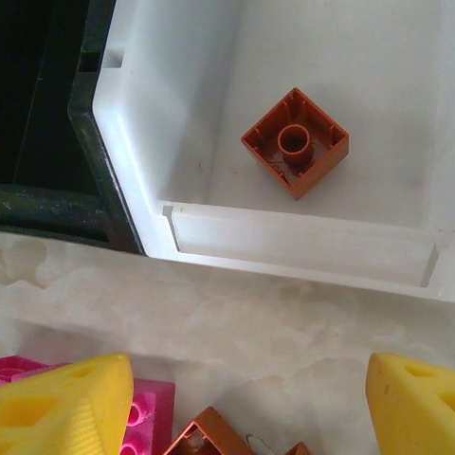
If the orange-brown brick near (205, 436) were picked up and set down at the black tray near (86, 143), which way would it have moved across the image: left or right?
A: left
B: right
A: left
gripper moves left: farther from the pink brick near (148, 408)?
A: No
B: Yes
A: No
